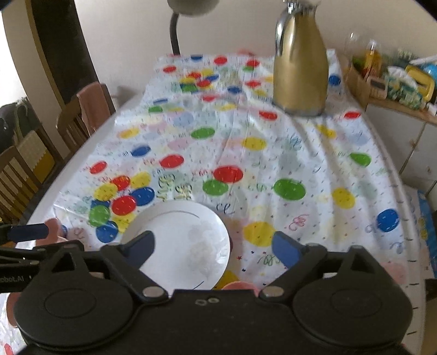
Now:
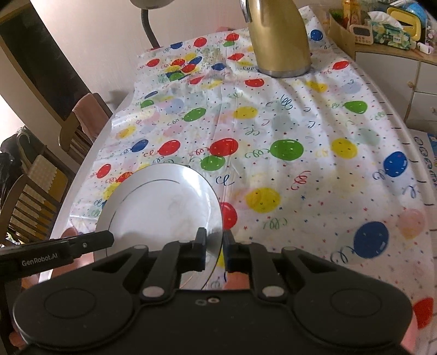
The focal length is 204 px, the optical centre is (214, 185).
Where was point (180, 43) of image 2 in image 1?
[201, 56]
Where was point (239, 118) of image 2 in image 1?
[247, 147]
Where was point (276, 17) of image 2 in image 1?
[305, 56]
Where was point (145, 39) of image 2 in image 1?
[167, 44]
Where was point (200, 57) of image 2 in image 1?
[217, 75]
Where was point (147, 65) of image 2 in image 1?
[163, 70]
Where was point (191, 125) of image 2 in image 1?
[197, 143]
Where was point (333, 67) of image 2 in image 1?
[345, 116]
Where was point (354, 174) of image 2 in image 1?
[348, 224]
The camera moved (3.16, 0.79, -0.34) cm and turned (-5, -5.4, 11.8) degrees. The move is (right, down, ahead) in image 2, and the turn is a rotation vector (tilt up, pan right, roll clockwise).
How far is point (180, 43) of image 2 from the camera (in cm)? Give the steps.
Match in image 1: (201, 56)
Lens distortion: too large to triangulate
Depth by eye: about 60.1 cm
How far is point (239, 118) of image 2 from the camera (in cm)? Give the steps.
Match in image 1: (247, 147)
Lens distortion: small
With the camera's turn undone = (247, 147) rotated by (5, 5.4, -11.8) degrees = (257, 119)
Shift in x = 257 - 239 = 18 px
Pixels from centre = 257 - 214 = 43 px
Depth = (focal length * move right - pixels from centre * move ahead) / shift = (204 * 3.16 - 43 * (-0.34)) / 18 = (644.64 - (-14.62)) / 18 = 659.26 / 18 = 36.6 cm
